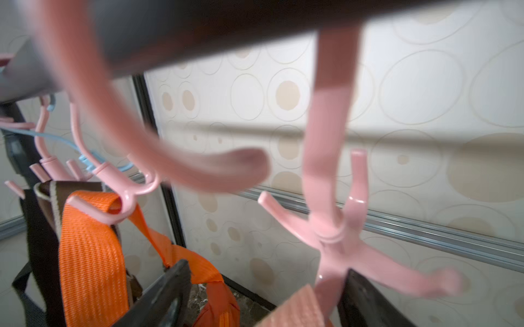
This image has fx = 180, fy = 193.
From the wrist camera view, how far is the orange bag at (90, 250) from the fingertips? 14 cm.
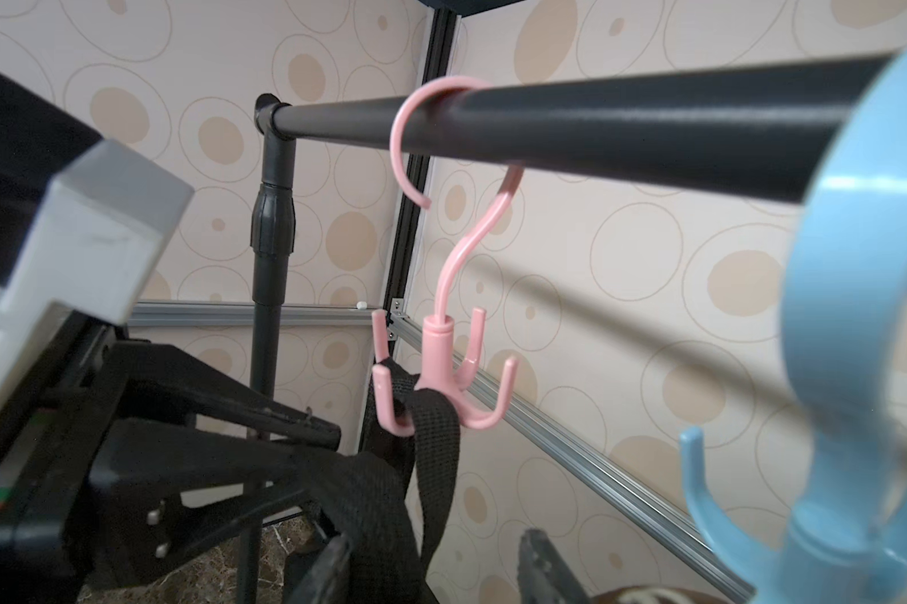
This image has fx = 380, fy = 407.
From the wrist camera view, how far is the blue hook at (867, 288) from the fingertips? 9 cm.
